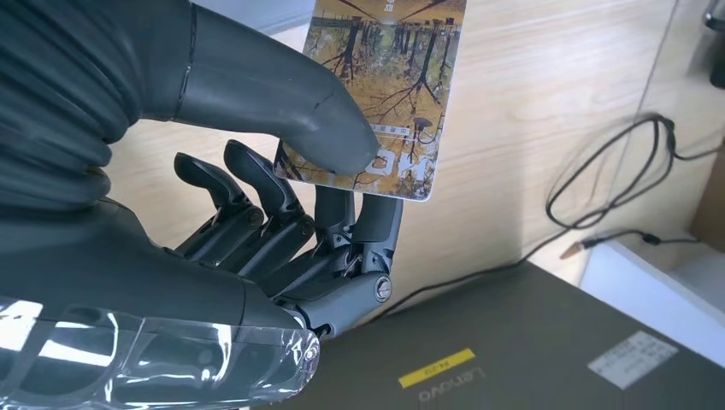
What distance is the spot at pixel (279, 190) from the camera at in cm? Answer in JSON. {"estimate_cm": 15.6}
